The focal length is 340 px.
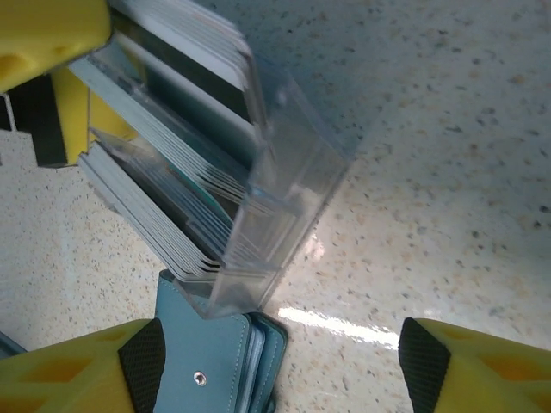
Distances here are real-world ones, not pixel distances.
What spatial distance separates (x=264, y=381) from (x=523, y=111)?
160 millimetres

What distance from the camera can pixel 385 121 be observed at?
5.16 inches

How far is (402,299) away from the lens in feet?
0.444

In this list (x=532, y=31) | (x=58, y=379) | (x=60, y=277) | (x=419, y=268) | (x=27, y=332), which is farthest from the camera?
(x=27, y=332)

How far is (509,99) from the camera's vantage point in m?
0.108

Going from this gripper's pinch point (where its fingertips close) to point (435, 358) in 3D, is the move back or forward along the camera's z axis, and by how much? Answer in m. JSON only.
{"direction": "back", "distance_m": 0.019}

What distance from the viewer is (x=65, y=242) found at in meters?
0.302

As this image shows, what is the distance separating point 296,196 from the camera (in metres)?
0.126

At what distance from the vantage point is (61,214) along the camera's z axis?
0.981 ft

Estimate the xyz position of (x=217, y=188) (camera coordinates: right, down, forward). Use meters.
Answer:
(-0.019, -0.007, 0.106)

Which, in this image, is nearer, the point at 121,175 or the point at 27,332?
the point at 121,175

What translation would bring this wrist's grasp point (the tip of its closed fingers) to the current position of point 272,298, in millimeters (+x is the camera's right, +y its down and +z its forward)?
(-4, 11, 80)

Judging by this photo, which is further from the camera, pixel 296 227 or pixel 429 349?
pixel 296 227

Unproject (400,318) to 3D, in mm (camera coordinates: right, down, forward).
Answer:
(51, 44, 137)

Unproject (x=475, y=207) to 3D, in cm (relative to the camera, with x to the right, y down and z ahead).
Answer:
(7.0, -0.1, 11.7)

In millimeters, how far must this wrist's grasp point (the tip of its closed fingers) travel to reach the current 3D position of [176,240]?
55

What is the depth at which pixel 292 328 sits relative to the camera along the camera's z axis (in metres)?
0.168

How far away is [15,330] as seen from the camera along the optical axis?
1.327ft

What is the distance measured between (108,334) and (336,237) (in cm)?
9.7

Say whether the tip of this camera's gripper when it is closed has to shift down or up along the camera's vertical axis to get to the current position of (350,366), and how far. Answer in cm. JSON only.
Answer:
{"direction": "down", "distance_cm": 3.7}

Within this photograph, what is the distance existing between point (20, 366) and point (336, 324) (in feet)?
0.392

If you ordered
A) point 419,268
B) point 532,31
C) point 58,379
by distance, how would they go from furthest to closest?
point 419,268
point 532,31
point 58,379

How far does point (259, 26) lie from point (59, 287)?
30.2 centimetres

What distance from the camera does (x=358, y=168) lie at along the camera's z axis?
140mm

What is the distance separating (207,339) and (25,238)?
288mm

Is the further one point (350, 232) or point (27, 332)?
point (27, 332)

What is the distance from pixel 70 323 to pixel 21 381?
303mm
